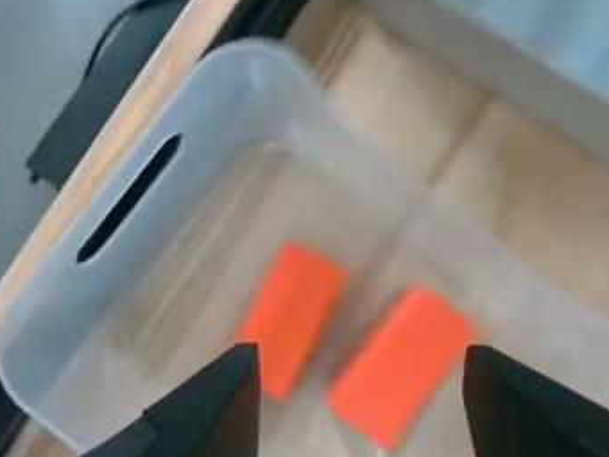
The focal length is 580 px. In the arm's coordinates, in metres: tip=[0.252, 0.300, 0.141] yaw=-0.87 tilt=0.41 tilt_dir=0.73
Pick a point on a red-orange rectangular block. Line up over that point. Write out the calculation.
Red-orange rectangular block: pixel (294, 301)
Spot straight below the gripper: (353, 336)
Gap right in the picture ≈ -0.024 m
Gap up in the picture ≈ 0.015 m
Picture right, in the arm's axes = (cos(yaw), sin(yaw)) = (cos(-0.87), sin(-0.87)) = (0.645, -0.764)
Picture up, in the arm's axes = (-sin(yaw), cos(yaw)) = (0.764, 0.645)
Move = gap right · picture right + gap up · picture up = -0.024 · (0.645, -0.764) + 0.015 · (0.764, 0.645) = (-0.004, 0.028) m
New position = tip + move = (0.252, 0.300) + (-0.004, 0.028) = (0.248, 0.328) m
Distance to move = √((-0.004)² + 0.028²) = 0.028 m
Lined up to begin with (within 0.02 m)? 0.028 ≥ 0.02, so no
